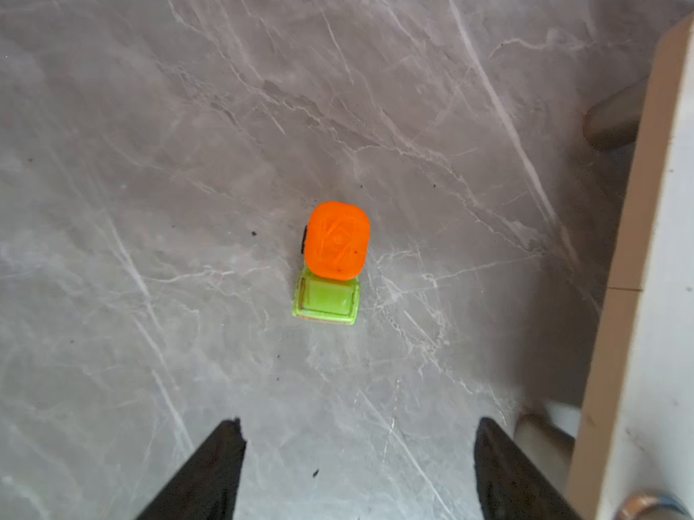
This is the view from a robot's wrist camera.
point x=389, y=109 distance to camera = 180 millimetres.
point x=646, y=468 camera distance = 117 millimetres.
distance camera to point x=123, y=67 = 172 millimetres.
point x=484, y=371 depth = 180 millimetres.
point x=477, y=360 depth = 180 millimetres.
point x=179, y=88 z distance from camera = 173 millimetres.
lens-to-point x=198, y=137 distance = 173 millimetres.
